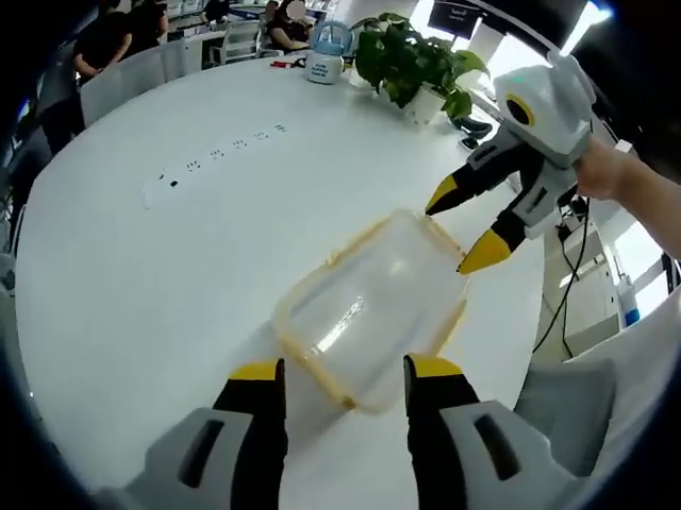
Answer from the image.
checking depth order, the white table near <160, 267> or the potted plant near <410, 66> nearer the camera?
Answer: Of the white table near <160, 267> and the potted plant near <410, 66>, the one in front from the camera's view is the white table.
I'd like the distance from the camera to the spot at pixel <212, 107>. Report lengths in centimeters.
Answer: From where the picture was taken, the spot at pixel <212, 107> is about 34.7 cm away.
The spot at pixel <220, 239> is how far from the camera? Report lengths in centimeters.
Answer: From the viewpoint of this photo, the spot at pixel <220, 239> is 22.3 cm away.
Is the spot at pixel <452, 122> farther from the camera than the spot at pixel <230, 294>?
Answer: Yes.
